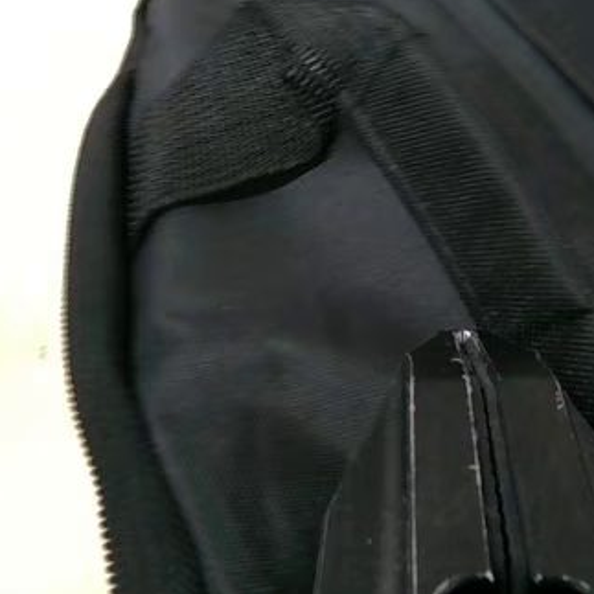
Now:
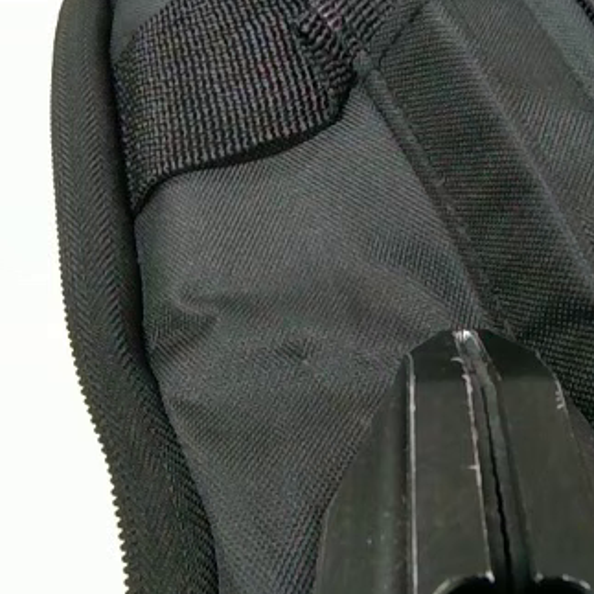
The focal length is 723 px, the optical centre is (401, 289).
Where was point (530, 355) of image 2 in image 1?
on the gripper
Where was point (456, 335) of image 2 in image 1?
on the gripper
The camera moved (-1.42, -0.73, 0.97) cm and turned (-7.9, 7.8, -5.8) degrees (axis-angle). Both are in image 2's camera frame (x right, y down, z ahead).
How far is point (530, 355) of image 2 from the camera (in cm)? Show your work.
Match in image 1: it moves with the camera, so can't triangulate
Depth ≈ 8.4 cm
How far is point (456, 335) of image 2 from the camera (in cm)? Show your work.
Match in image 1: it moves with the camera, so can't triangulate
Depth ≈ 8.8 cm
